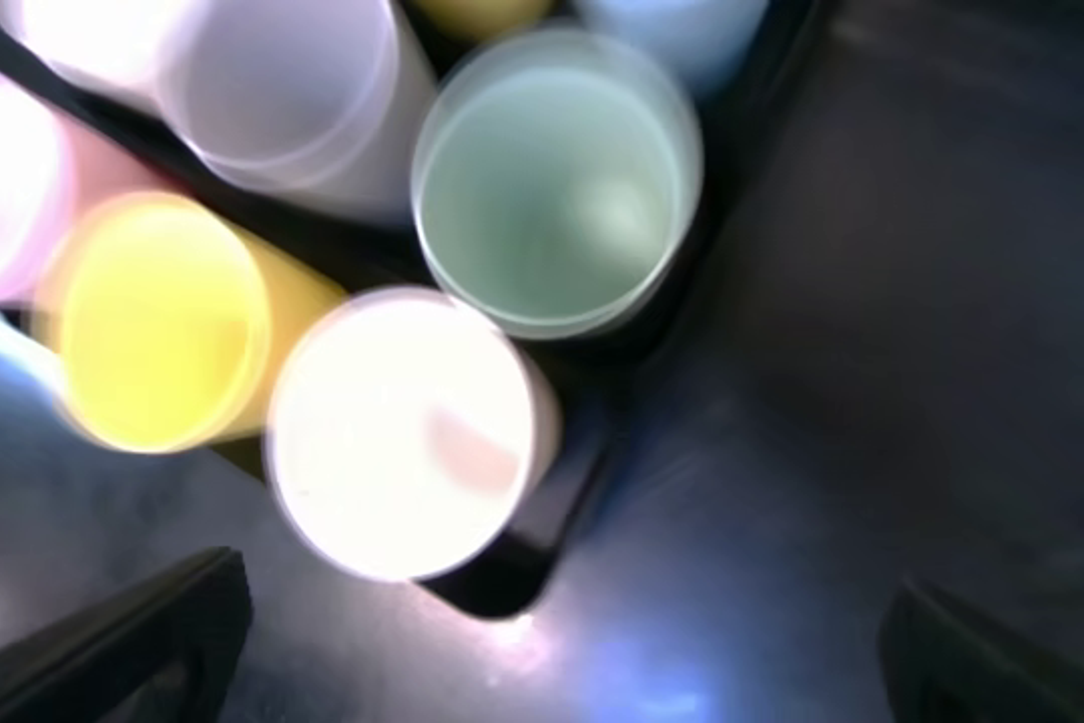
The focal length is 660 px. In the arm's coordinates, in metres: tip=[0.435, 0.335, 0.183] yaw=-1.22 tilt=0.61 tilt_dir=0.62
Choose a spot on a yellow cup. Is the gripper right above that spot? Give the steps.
Yellow cup: pixel (179, 308)
Where the gripper would land: (643, 491)
Error right in the picture ≈ -0.167 m
Error up in the picture ≈ 0.065 m
Picture right, in the arm's axes = (cos(yaw), sin(yaw)) = (cos(-1.22), sin(-1.22)) = (0.344, -0.939)
Picture up, in the arm's axes = (-sin(yaw), cos(yaw)) = (0.939, 0.344)
Move = error right × picture right + error up × picture up = -0.167 × (0.344, -0.939) + 0.065 × (0.939, 0.344) = (0.004, 0.179) m
Goal = tip + move = (0.435, 0.335) + (0.004, 0.179) = (0.439, 0.514) m
Length of the move = √(0.004² + 0.179²) = 0.179 m
Lined up (within 0.02 m)? 0.179 ≥ 0.02, so no
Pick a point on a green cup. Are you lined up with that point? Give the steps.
Green cup: pixel (559, 157)
Where the gripper would land: (643, 491)
Error right in the picture ≈ -0.026 m
Error up in the picture ≈ 0.116 m
Picture right, in the arm's axes = (cos(yaw), sin(yaw)) = (cos(-1.22), sin(-1.22)) = (0.344, -0.939)
Picture up, in the arm's axes = (-sin(yaw), cos(yaw)) = (0.939, 0.344)
Move = error right × picture right + error up × picture up = -0.026 × (0.344, -0.939) + 0.116 × (0.939, 0.344) = (0.100, 0.064) m
Goal = tip + move = (0.435, 0.335) + (0.100, 0.064) = (0.535, 0.399) m
Length of the move = √(0.100² + 0.064²) = 0.119 m
Lined up (within 0.02 m)? 0.119 ≥ 0.02, so no
